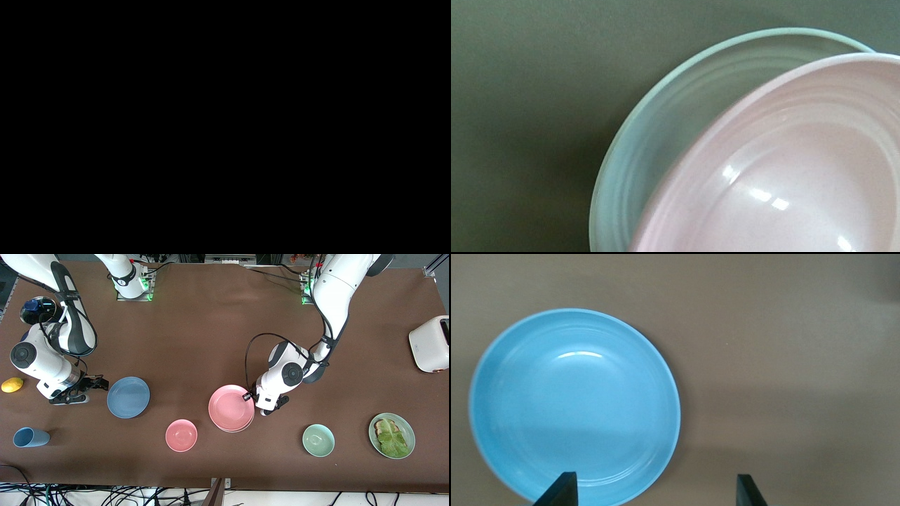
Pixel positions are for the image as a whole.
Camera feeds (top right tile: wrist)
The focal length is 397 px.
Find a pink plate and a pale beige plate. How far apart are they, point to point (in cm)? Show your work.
Pink plate: at (803, 237), depth ≈ 17.3 cm
Pale beige plate: at (647, 153), depth ≈ 20.0 cm
Difference in the image plane ≈ 7.8 cm
Depth difference = 20.0 − 17.3 = 2.7 cm
Total distance = √(difference in the image plane² + depth difference²) = √(7.8² + 2.7²) = 8.3 cm
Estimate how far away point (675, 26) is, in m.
0.198
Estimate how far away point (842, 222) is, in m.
0.174
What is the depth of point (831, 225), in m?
0.173
